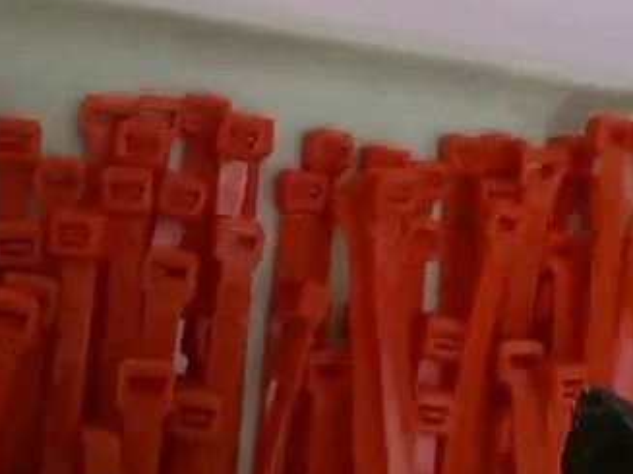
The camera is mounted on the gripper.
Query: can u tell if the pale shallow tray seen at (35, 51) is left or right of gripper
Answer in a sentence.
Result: To reach the pale shallow tray seen at (35, 51), the hand has to go left.
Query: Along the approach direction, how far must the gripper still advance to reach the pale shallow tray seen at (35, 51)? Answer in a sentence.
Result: The gripper's remaining advance to be level with the pale shallow tray seen at (35, 51) is 2.6 in.
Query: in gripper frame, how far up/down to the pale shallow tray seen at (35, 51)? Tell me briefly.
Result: Go 1.1 in up.
